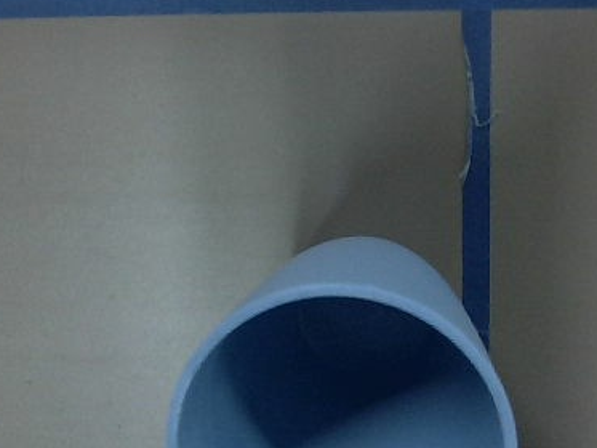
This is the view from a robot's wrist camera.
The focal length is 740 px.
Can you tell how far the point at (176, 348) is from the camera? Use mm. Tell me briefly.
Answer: 278 mm or so.
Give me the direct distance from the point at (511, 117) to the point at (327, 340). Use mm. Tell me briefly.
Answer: Roughly 101 mm in a straight line.
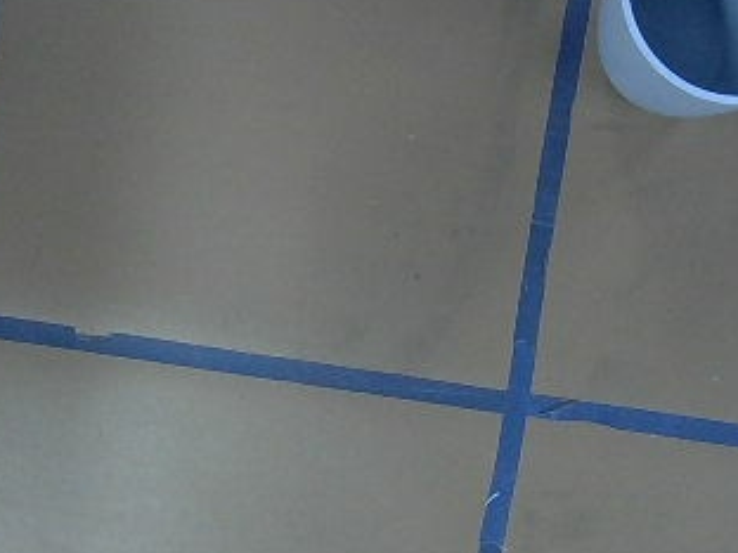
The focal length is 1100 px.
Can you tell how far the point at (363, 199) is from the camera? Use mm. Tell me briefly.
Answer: 468 mm or so.
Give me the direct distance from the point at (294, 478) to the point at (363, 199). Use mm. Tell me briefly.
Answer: Roughly 123 mm in a straight line.
